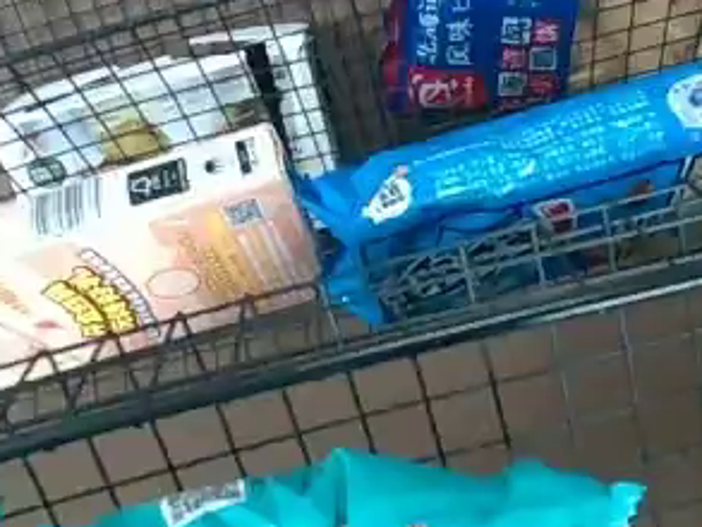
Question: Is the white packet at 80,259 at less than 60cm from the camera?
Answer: yep

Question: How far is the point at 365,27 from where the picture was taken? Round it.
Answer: Its depth is about 49cm.

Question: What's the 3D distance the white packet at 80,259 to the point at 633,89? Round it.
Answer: Looks like 20cm.

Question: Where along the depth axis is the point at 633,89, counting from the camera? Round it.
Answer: Roughly 31cm.

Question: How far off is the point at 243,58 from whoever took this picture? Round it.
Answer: Approximately 43cm.

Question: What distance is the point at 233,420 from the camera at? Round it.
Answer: It's roughly 56cm from the lens.

